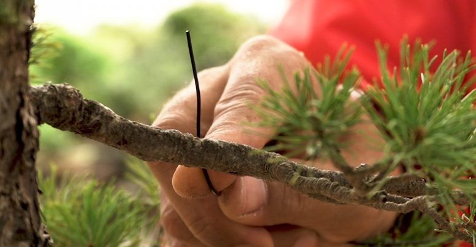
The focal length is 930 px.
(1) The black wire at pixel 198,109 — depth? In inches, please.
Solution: 17.2 in.
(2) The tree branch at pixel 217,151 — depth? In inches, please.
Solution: 15.2 in.
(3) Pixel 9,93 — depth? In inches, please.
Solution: 13.2 in.
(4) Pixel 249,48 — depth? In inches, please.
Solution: 21.6 in.
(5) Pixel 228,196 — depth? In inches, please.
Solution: 19.3 in.
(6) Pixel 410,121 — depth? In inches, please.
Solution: 13.3 in.
